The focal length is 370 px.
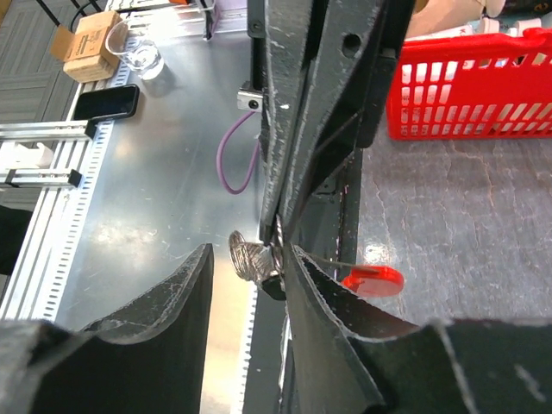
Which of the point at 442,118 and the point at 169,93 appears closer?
the point at 442,118

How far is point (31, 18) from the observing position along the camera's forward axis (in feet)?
7.43

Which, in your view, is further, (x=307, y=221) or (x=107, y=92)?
(x=107, y=92)

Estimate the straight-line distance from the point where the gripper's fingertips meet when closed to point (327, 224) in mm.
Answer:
441

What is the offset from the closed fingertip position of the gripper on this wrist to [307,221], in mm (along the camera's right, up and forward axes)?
(60, -4, 439)

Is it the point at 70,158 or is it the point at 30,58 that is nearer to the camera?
the point at 70,158

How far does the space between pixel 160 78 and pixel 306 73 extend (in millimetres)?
693

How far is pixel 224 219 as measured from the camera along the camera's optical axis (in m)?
0.62

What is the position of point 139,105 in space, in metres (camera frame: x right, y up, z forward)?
(-0.281, 0.208, 0.745)

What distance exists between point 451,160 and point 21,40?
8.671 ft

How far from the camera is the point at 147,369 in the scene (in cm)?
5.1

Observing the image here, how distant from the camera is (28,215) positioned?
0.99 m

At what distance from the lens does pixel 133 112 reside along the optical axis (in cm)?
73.6

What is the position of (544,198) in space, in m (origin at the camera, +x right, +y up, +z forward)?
(0.370, 0.011, 0.533)

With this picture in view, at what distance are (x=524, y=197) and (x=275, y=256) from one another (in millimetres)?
521

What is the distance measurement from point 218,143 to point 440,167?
1.216 feet

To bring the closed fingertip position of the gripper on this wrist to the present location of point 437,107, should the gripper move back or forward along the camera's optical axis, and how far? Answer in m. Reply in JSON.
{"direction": "forward", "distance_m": 0.345}

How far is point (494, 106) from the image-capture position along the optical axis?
1.582 feet

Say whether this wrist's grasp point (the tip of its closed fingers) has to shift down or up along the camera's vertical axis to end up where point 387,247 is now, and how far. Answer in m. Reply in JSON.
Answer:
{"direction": "down", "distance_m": 0.041}

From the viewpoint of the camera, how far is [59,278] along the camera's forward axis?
2.104ft

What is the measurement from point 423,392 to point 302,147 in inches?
4.63

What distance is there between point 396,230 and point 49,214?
63.4 cm

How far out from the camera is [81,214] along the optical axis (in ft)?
2.23

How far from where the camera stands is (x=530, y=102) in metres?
0.47

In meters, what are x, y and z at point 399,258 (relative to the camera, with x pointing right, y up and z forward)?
(0.177, -0.074, 0.543)

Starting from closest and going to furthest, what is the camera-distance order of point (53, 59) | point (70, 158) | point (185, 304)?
point (185, 304), point (70, 158), point (53, 59)

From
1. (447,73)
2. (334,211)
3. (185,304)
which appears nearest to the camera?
(185,304)
